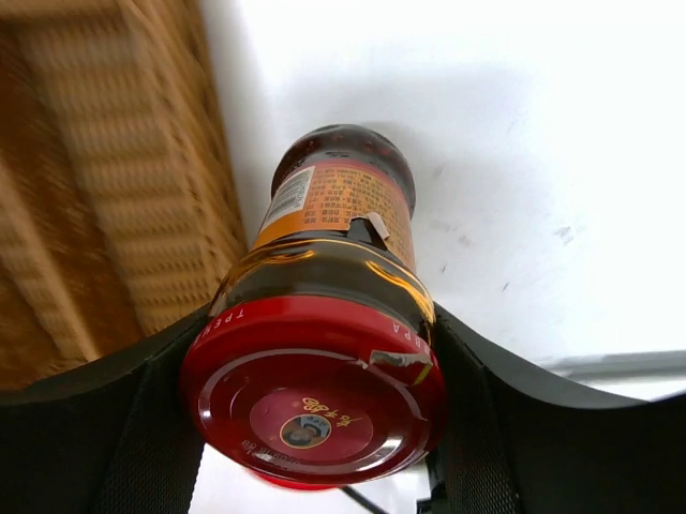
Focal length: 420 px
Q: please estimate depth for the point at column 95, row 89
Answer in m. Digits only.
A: 0.229
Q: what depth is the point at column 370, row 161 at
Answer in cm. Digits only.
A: 17.8
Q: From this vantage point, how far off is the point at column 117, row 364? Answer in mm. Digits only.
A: 86
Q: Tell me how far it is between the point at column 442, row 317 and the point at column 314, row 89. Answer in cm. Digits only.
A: 16.5
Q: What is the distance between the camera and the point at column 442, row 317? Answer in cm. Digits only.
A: 12.3
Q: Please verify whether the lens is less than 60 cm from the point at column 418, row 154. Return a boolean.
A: true
